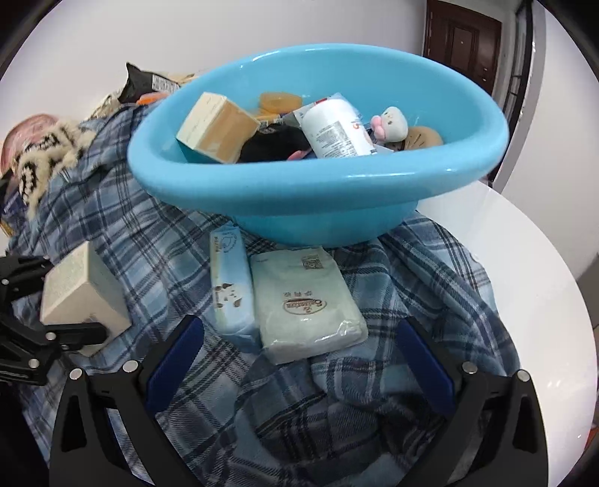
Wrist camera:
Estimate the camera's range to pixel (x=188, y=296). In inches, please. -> 6.5
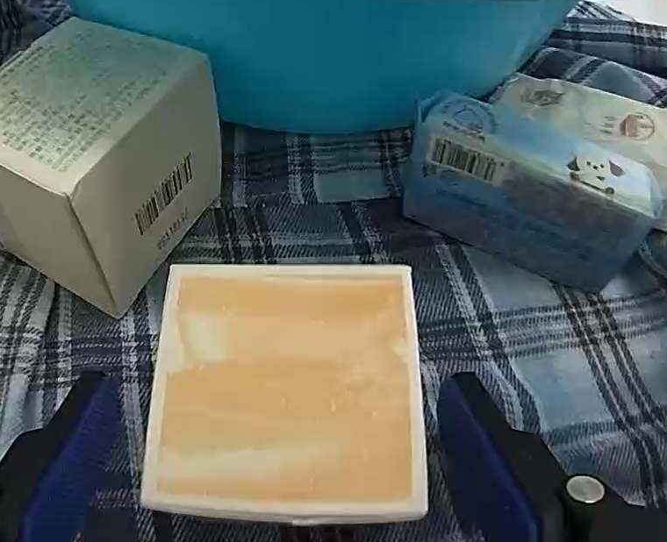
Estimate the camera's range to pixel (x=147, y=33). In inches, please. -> 5.4
